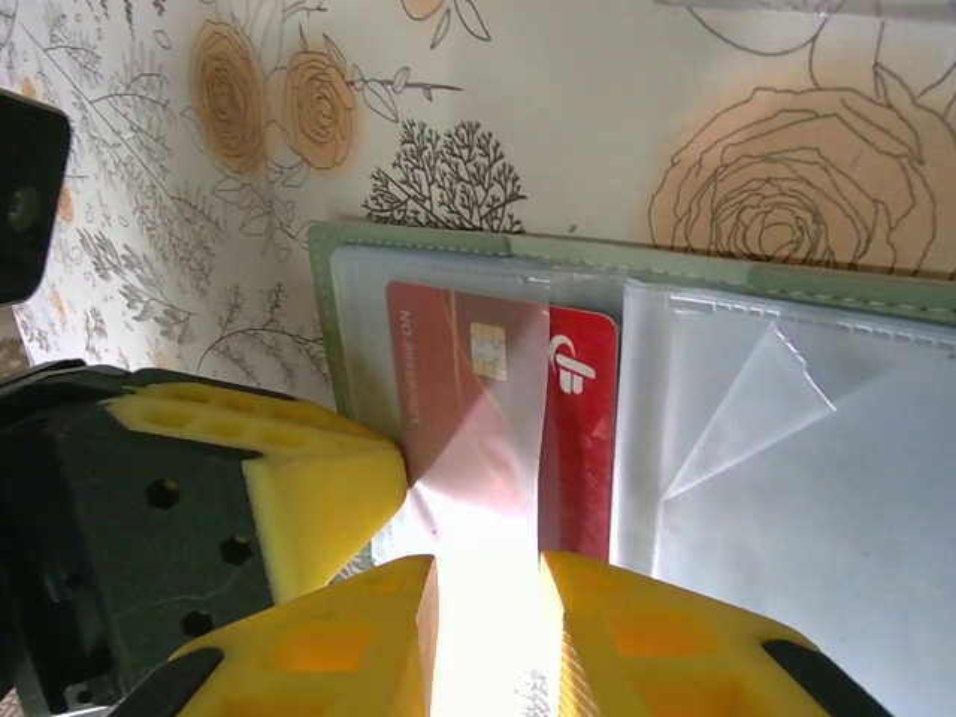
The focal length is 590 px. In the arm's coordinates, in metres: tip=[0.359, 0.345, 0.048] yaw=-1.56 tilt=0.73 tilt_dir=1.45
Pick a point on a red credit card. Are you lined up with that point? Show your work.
Red credit card: at (583, 366)
Going straight down, the gripper lands at: (581, 505)
Gap right in the picture ≈ -0.001 m
Gap up in the picture ≈ 0.029 m
Picture right, in the arm's axes = (cos(yaw), sin(yaw)) = (cos(-1.56), sin(-1.56)) = (0.011, -1.000)
Picture up, in the arm's axes = (-sin(yaw), cos(yaw)) = (1.000, 0.011)
Move = gap right × picture right + gap up × picture up = -0.001 × (0.011, -1.000) + 0.029 × (1.000, 0.011) = (0.029, 0.001) m
Goal = tip + move = (0.359, 0.345) + (0.029, 0.001) = (0.388, 0.346) m
Distance to move = √(0.029² + 0.001²) = 0.029 m
Lined up (within 0.02 m)? 0.029 ≥ 0.02, so no
